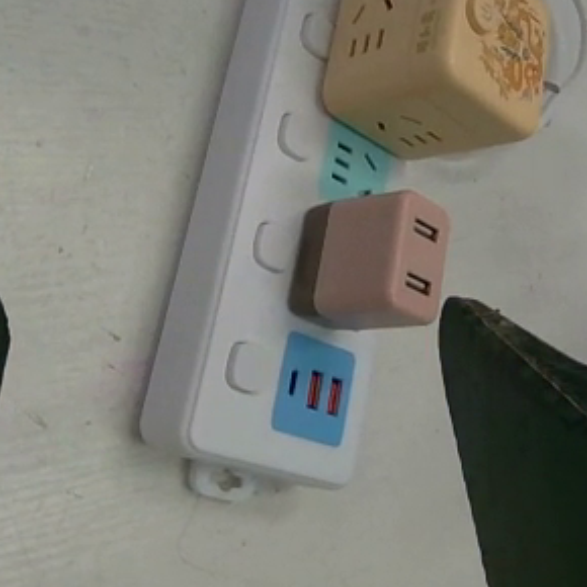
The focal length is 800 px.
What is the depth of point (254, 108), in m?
0.28
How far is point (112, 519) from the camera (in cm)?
25.8
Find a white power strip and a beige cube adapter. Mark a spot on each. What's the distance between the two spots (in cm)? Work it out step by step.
White power strip: at (211, 409), depth ≈ 24.8 cm
Beige cube adapter: at (436, 65), depth ≈ 25.1 cm
Difference in the image plane ≈ 12.9 cm
Depth difference = 25.1 - 24.8 = 0.3 cm
Distance = √(difference in the image plane² + depth difference²) = √(12.9² + 0.3²) = 12.9 cm
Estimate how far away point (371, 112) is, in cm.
28.2
